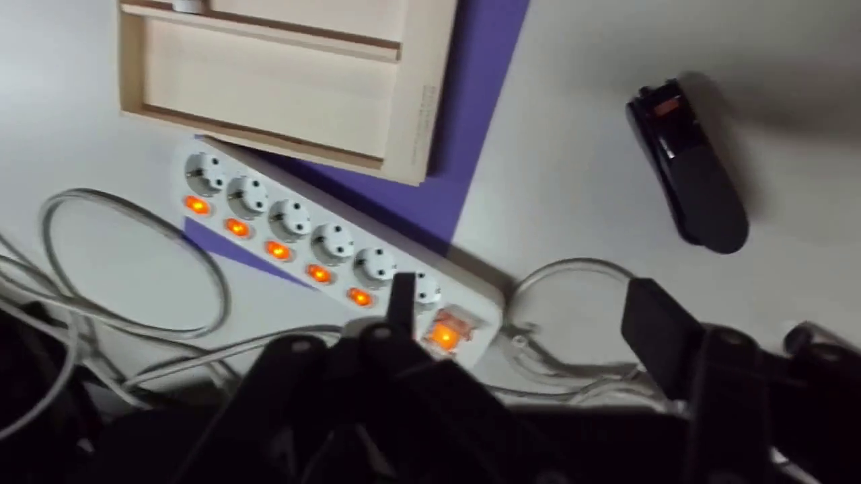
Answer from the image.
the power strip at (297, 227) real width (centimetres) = 8
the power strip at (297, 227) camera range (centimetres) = 44
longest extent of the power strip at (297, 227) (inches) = 12
